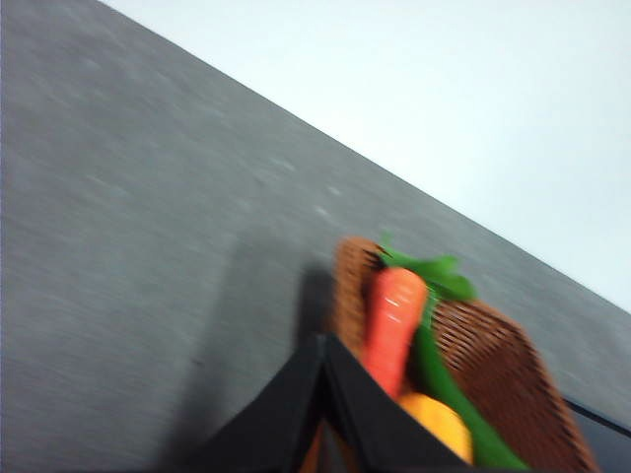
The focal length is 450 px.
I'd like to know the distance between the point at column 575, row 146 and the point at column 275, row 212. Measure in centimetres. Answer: 58.3 cm
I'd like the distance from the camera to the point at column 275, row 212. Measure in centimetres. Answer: 45.3 cm.
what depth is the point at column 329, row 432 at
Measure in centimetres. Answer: Depth: 10.1 cm.
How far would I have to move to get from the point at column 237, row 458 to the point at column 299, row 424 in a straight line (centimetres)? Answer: Looks like 1.3 cm.
